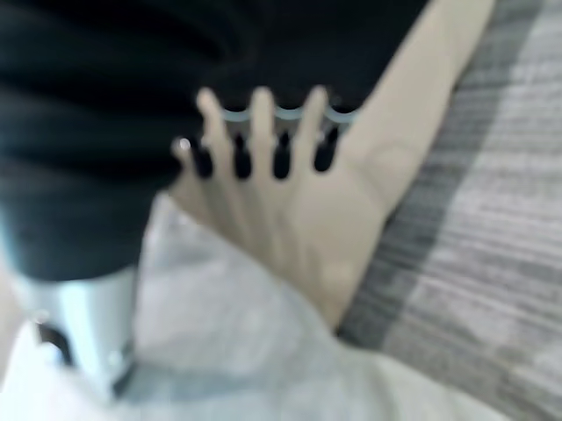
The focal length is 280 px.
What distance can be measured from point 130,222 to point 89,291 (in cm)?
2.3

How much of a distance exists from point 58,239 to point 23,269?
0.047 ft

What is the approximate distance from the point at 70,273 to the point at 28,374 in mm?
98

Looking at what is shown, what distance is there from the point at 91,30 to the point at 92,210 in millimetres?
36

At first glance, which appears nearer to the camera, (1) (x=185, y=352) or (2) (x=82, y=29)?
(2) (x=82, y=29)

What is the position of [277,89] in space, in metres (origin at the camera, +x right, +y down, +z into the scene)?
(0.003, -0.040, 0.083)

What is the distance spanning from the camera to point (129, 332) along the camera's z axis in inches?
4.21

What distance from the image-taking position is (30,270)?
0.07 metres

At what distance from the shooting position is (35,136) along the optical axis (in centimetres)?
5.1

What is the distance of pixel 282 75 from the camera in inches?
3.01

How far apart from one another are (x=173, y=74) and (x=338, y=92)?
0.05 metres

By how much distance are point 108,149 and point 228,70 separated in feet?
0.11

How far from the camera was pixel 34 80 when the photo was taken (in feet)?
0.15

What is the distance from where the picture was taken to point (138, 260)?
0.09m

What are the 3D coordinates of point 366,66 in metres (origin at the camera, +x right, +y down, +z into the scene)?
(0.026, -0.041, 0.073)

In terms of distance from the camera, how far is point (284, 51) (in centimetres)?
6.8

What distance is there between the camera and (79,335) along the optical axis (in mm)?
80

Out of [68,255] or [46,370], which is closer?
[68,255]

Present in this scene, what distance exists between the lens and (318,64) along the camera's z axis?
7.2 centimetres

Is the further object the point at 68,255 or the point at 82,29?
the point at 68,255

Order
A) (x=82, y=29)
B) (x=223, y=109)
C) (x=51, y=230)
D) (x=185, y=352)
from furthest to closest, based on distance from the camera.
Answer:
(x=185, y=352) > (x=223, y=109) > (x=51, y=230) > (x=82, y=29)

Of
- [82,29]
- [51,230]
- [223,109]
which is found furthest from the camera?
[223,109]

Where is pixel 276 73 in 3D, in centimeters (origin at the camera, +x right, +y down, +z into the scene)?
(0.2, -4.1, 7.6)
